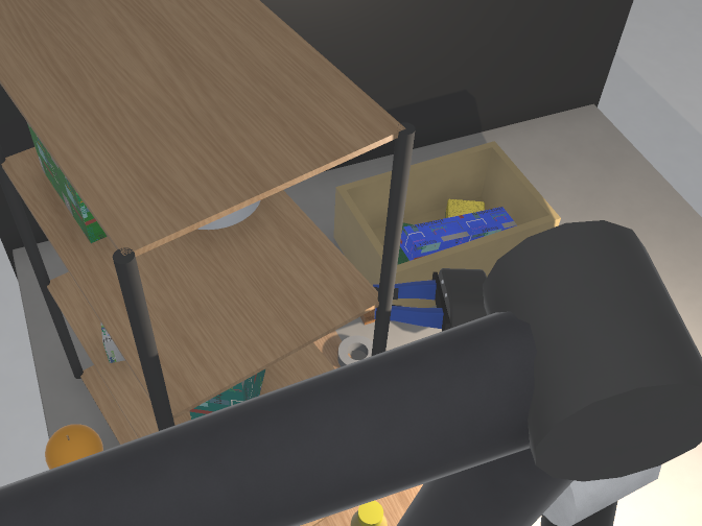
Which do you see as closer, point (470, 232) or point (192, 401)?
point (192, 401)

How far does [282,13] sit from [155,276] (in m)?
0.601

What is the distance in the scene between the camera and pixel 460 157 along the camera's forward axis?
1384 millimetres

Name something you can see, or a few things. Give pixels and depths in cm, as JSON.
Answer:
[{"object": "box", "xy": [452, 232], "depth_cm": 130.9}]

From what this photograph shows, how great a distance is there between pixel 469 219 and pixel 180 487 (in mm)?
989

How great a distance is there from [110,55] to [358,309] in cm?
31.4

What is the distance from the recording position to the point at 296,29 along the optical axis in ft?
4.160

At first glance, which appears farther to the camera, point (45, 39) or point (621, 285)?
point (45, 39)

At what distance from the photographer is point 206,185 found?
1.882 ft

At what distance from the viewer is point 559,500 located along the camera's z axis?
66.0 centimetres

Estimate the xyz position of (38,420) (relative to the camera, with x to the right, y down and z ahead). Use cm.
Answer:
(-71.0, 35.7, 184.3)

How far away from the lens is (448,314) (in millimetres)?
972

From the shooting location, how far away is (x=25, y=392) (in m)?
1.888

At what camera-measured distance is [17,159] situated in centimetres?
88.7

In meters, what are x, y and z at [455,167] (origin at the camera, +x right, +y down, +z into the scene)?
(0.179, -0.163, 1.400)

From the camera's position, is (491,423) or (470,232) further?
(470,232)

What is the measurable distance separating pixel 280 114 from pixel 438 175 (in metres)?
0.794

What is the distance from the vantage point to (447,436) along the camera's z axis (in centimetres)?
39.7
